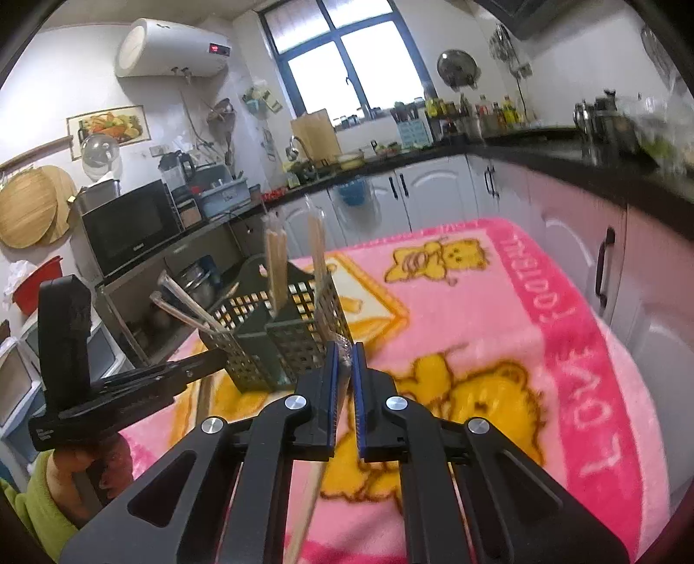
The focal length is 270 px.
* **the surface at (436, 147) distance from lens (metres):** 1.4
* **est. distance the surface at (482, 355) to the surface at (364, 133) (metres):** 1.9
* **Distance (the surface at (307, 142), the surface at (436, 147)) (metres):** 1.0
